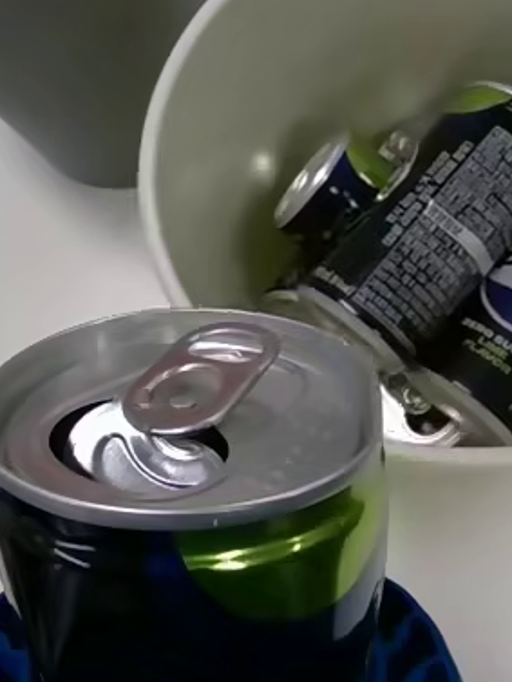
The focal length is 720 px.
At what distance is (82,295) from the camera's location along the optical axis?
49.1 centimetres

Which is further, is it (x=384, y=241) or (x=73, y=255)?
(x=73, y=255)

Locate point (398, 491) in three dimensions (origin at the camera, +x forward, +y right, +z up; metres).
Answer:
(0.418, 0.082, -0.087)

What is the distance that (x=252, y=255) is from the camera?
1.116 ft

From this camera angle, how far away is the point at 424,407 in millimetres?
279

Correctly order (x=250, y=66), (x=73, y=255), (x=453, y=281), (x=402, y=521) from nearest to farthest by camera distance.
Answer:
(x=453, y=281) → (x=250, y=66) → (x=402, y=521) → (x=73, y=255)

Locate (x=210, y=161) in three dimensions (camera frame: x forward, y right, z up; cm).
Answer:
(29.5, -1.9, 7.4)

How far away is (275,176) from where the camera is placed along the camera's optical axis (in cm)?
34.2

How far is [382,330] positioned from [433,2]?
14.4cm

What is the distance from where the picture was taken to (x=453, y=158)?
0.262 meters

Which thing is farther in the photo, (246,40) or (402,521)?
(402,521)

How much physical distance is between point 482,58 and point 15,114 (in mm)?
261

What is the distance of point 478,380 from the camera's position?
0.260 meters

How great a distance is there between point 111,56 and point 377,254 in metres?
0.196

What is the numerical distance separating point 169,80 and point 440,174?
0.337ft

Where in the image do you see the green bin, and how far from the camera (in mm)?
(219, 147), 299 mm

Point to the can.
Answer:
[189, 588]

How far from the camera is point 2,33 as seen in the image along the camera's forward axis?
326 millimetres

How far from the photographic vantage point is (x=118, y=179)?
19.61 inches
